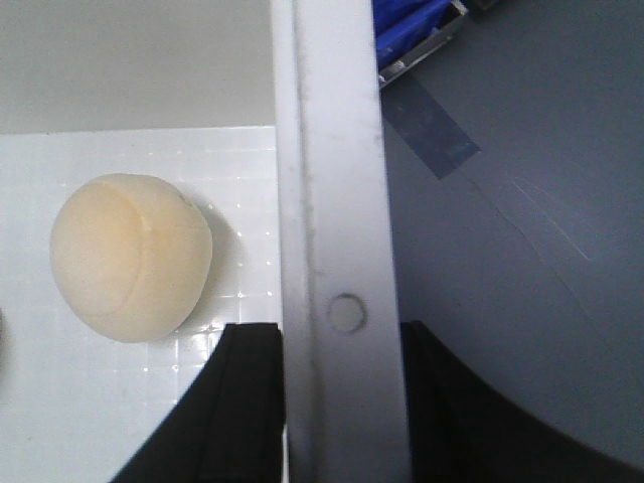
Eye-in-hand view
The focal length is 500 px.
### So how far away from us is the yellow-orange ball located at (130, 257) in this picture? A rough figure will do.
Depth: 24 centimeters.

### Looking at the picture, what's the actual width of the yellow-orange ball located at (130, 257)? A rough figure will do.
About 8 centimeters.

